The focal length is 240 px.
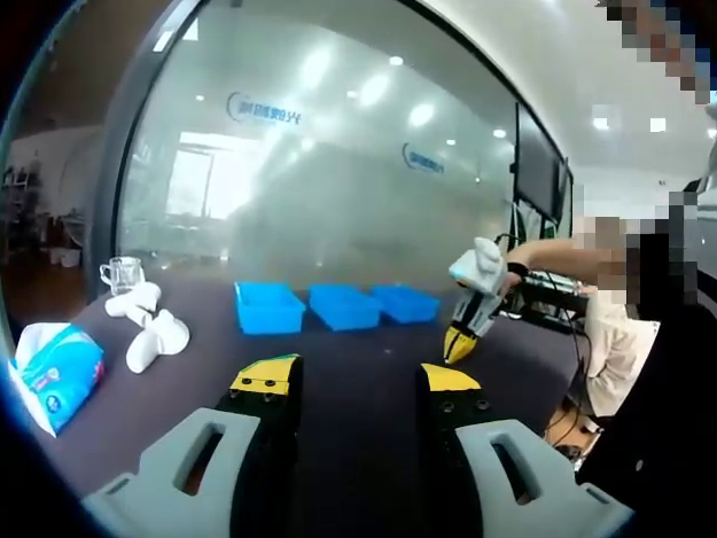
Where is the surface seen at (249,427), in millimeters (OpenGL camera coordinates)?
(-33, -49, -57)

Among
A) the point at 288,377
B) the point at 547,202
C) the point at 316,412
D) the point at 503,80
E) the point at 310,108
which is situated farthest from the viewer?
the point at 503,80

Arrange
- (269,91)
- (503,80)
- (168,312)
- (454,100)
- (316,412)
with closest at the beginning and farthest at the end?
(316,412) → (168,312) → (269,91) → (454,100) → (503,80)

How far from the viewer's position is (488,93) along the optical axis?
3.483 ft

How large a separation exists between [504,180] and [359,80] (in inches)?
42.69

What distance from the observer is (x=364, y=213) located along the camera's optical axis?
2.684 feet

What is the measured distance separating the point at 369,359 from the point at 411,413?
0.141 metres

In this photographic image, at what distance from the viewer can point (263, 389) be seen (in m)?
0.079

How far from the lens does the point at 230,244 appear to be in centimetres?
61.9

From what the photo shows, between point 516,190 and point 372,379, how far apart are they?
0.774 m

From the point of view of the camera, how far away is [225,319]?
0.423 meters

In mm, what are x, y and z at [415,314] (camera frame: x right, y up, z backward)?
(141, -113, -578)

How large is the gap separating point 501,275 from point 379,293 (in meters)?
0.387

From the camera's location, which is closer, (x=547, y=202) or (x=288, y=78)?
(x=288, y=78)

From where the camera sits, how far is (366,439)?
0.656ft

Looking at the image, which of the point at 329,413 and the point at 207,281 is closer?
the point at 329,413

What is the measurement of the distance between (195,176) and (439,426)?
731 millimetres

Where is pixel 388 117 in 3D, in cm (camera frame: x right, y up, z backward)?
(11.1, 56.9, -77.9)

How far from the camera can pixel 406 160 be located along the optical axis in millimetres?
859

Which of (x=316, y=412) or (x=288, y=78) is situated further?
(x=288, y=78)

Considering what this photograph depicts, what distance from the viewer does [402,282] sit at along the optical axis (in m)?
0.965

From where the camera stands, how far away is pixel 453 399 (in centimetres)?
7.3

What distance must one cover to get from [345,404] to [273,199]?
58.6cm
